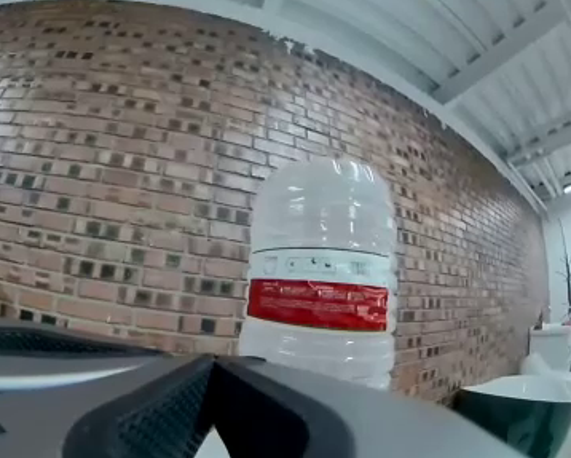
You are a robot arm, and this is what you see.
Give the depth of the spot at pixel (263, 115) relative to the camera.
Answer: 35.9 in
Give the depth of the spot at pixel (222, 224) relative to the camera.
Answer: 28.7 in
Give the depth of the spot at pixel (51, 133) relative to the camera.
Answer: 20.2 in
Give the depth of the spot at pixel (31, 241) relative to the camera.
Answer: 17.1 in
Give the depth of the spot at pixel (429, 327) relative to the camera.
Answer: 43.7 in
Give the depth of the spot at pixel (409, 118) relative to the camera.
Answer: 57.3 in
